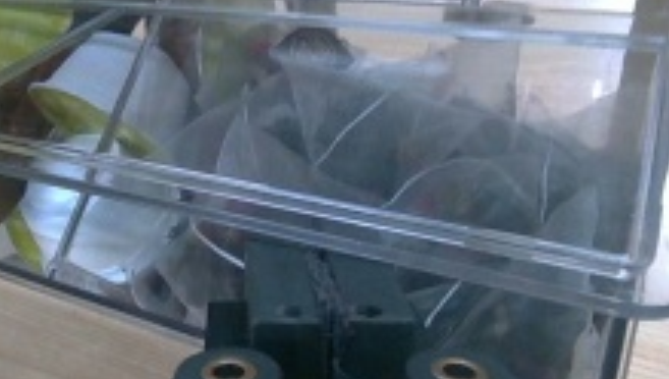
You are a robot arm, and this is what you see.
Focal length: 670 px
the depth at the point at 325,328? 8 centimeters
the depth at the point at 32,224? 20 centimeters
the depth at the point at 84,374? 23 centimeters
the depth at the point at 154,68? 20 centimeters
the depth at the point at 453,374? 7 centimeters
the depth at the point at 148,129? 19 centimeters
